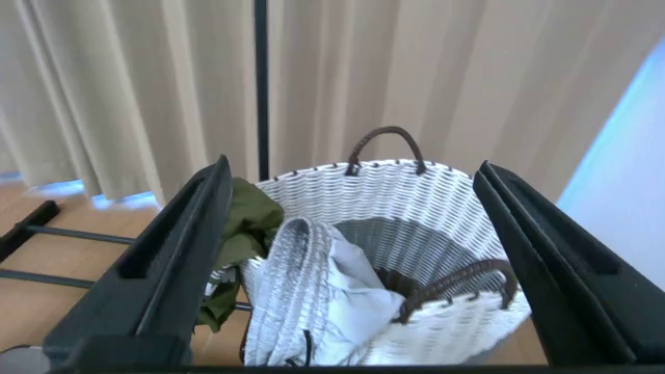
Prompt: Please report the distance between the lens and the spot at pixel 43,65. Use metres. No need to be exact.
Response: 0.83

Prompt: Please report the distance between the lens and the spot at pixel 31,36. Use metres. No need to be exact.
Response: 0.80

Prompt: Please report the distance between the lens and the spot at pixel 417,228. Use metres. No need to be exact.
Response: 0.67

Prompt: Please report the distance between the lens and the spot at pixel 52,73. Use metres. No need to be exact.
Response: 0.85

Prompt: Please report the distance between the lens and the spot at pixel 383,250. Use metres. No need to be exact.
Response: 0.72

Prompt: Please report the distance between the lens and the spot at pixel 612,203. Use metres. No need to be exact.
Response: 0.69

